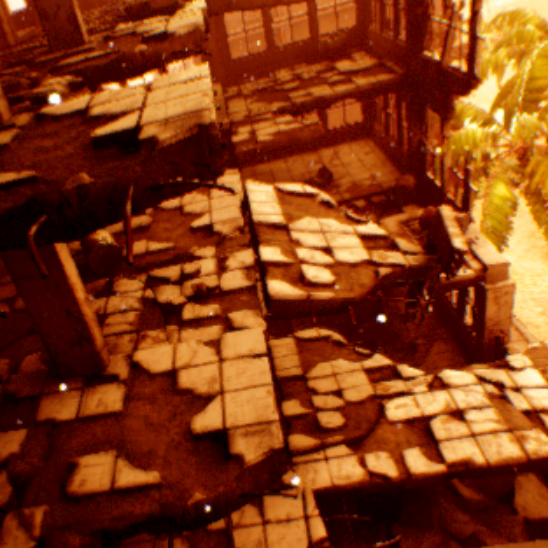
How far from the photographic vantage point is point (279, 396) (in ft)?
35.8

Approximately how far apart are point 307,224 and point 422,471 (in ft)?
14.0

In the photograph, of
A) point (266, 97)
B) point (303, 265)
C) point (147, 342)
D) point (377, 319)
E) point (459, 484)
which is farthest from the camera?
point (266, 97)

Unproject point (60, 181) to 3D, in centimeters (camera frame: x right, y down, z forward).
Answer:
(-138, -59, 353)

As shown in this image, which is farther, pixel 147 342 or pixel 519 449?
pixel 519 449

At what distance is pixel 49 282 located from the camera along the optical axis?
5.92 m

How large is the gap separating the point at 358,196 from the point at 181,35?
390 inches

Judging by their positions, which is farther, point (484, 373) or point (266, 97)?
point (266, 97)

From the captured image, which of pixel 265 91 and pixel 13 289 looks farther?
pixel 265 91

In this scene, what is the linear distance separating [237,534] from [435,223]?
5678mm

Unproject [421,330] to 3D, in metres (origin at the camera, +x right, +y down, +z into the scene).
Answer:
(3.85, 1.61, 15.92)

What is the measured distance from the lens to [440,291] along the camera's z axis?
13.0 metres

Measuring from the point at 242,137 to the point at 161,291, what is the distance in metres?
6.74

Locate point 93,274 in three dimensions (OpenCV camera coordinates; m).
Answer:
(-2.98, 0.01, 8.93)

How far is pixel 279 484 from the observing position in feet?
27.9

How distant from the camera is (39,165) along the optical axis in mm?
3876

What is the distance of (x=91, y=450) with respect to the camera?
552cm

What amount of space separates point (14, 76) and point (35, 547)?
6.90 meters

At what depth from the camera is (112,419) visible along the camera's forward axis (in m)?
5.89

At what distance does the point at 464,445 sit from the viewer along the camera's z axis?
885cm

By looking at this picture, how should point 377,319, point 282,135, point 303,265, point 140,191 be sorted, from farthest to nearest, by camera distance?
point 377,319 → point 282,135 → point 303,265 → point 140,191

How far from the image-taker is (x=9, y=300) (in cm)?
873

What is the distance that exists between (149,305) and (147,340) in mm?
995
